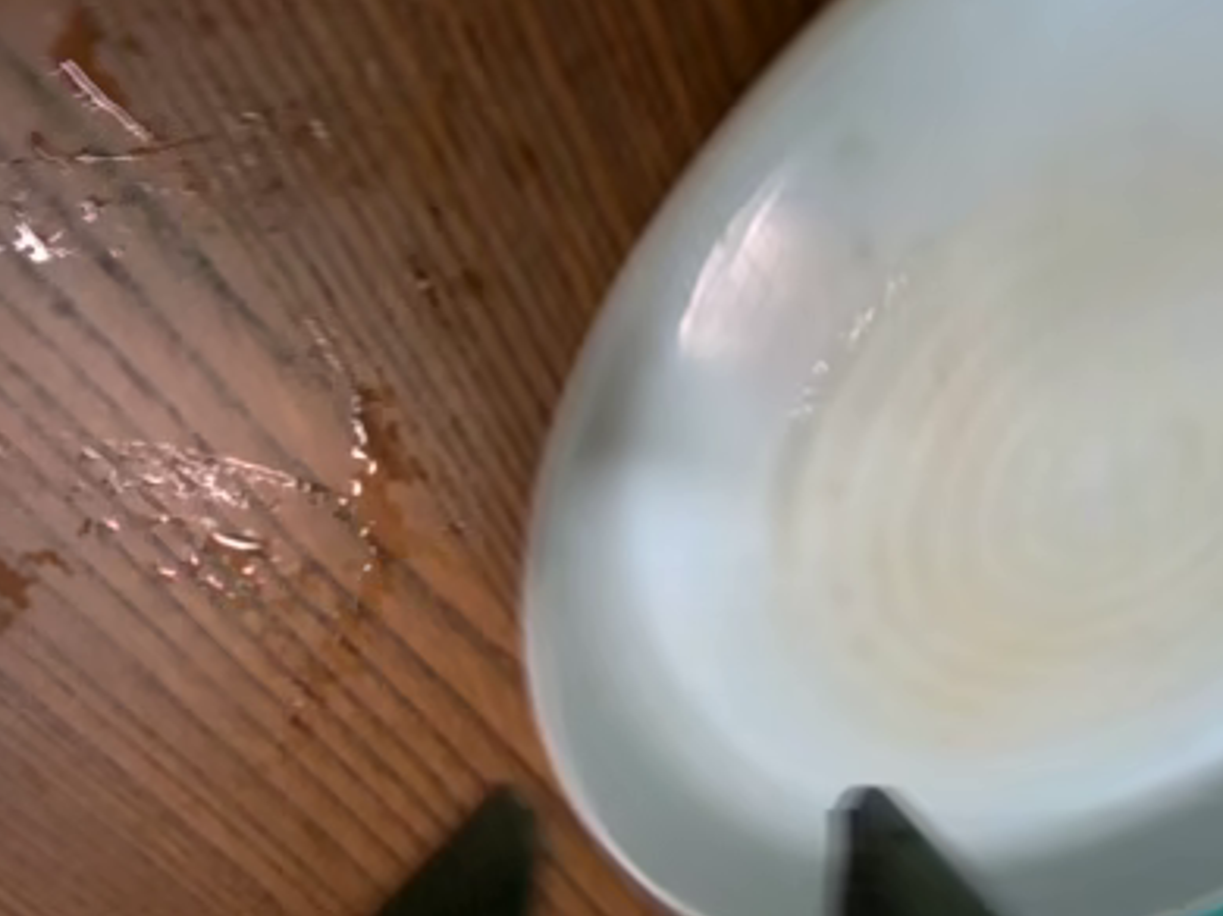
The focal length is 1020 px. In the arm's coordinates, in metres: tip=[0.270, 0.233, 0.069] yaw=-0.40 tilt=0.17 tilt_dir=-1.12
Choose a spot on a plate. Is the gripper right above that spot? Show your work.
Plate: pixel (1111, 481)
Spot straight below the gripper: (626, 435)
Gap right in the picture ≈ 0.083 m
Gap up in the picture ≈ -0.014 m
Picture right, in the arm's axes = (cos(yaw), sin(yaw)) = (cos(-0.40), sin(-0.40)) = (0.921, -0.389)
Picture up, in the arm's axes = (-sin(yaw), cos(yaw)) = (0.389, 0.921)
Move = gap right × picture right + gap up × picture up = 0.083 × (0.921, -0.389) + (-0.014) × (0.389, 0.921) = (0.071, -0.045) m
Target = tip + move = (0.270, 0.233) + (0.071, -0.045) = (0.341, 0.188) m
Length of the move = √(0.071² + (-0.045)²) = 0.084 m
Lined up (within 0.02 m)? 0.084 ≥ 0.02, so no
